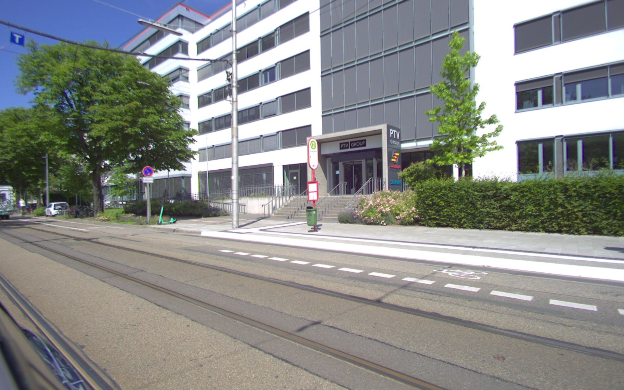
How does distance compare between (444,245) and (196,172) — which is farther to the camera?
(196,172)

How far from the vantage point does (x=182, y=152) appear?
20569 mm

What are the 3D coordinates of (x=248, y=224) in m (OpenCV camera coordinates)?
(-3.15, 1.60, 17.31)

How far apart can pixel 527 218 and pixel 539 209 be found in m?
0.46

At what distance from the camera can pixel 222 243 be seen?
36.0 feet

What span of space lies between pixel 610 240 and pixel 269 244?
9.73 metres

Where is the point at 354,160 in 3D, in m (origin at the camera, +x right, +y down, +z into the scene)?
(3.30, -2.26, 22.51)

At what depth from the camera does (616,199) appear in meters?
9.34

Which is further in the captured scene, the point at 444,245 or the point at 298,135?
the point at 298,135

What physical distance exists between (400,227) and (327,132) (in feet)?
45.3

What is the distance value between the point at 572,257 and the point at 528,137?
43.3 ft

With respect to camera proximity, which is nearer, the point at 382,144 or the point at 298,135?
the point at 382,144

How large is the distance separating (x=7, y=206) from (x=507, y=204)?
121ft

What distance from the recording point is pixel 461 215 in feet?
39.6

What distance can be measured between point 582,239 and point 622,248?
1531 millimetres

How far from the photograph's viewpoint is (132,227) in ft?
63.1

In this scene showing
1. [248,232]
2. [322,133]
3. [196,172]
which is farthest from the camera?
[196,172]

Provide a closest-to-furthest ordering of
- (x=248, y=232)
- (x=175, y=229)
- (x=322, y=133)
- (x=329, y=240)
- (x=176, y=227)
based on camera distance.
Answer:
(x=329, y=240), (x=248, y=232), (x=175, y=229), (x=176, y=227), (x=322, y=133)

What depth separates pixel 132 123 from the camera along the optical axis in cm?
1967

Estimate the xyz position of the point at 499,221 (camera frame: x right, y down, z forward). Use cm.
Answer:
(673, 93, 1136)

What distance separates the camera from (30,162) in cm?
3690

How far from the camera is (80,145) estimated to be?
26587mm

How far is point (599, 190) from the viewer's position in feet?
31.2
